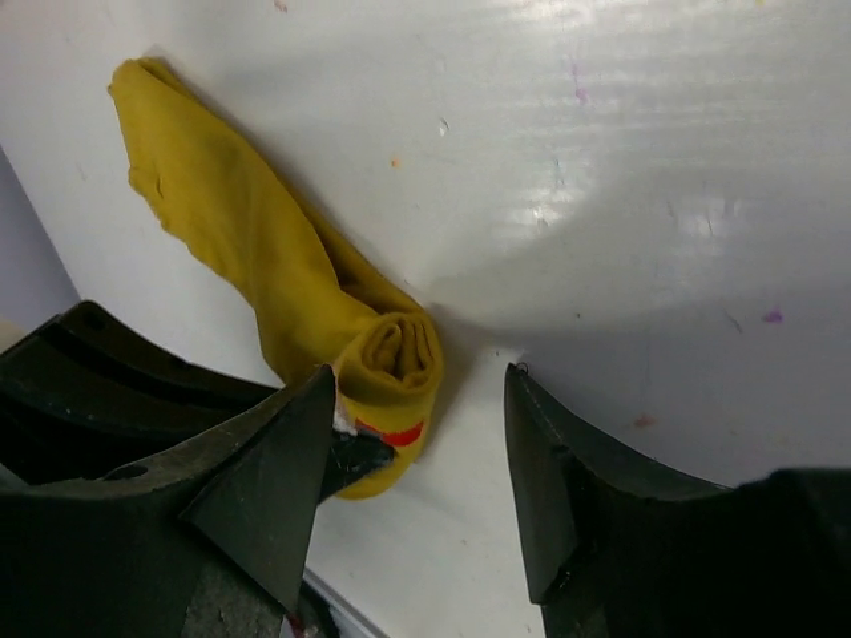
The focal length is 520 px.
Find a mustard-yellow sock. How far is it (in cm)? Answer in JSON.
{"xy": [253, 239], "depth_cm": 17.8}
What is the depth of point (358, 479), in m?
0.182
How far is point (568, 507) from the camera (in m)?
0.072
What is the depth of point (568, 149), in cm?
10.6
